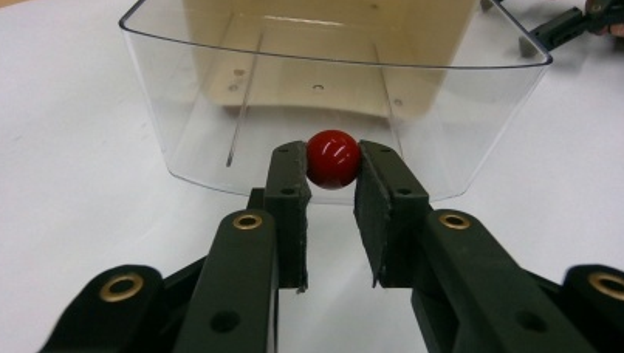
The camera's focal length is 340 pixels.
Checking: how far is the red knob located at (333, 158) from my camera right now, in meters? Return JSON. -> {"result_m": 0.103}
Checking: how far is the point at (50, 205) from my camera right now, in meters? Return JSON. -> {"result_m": 0.151}
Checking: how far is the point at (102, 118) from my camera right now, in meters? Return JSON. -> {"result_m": 0.190}
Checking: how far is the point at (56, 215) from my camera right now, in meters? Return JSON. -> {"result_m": 0.148}
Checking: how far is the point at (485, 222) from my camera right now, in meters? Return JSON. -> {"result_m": 0.168}
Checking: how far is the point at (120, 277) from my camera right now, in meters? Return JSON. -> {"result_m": 0.059}
